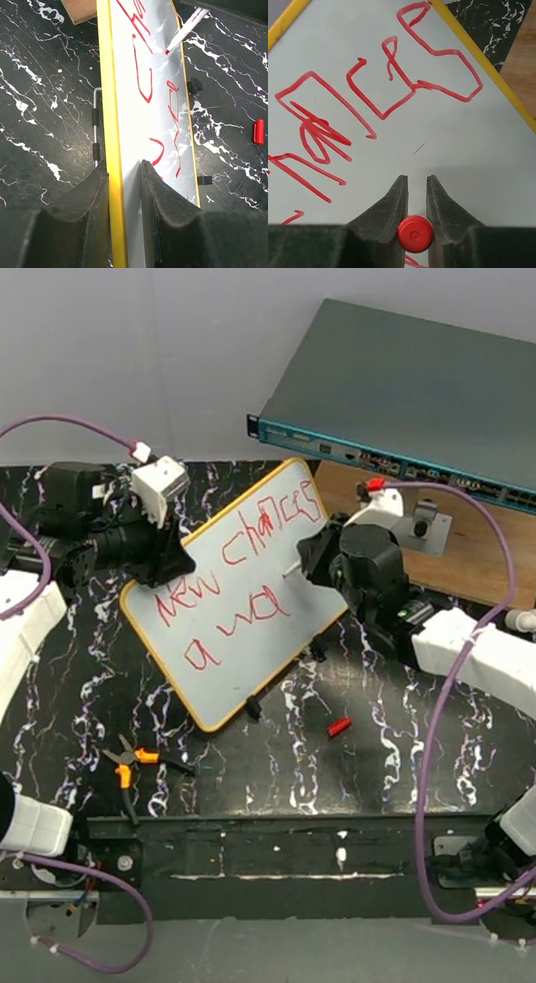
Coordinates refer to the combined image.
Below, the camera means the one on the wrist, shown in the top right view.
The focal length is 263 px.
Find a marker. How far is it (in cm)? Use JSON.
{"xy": [415, 233], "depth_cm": 8.8}
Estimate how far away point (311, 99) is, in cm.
15.3
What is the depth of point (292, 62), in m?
0.142
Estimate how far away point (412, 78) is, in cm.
16.0
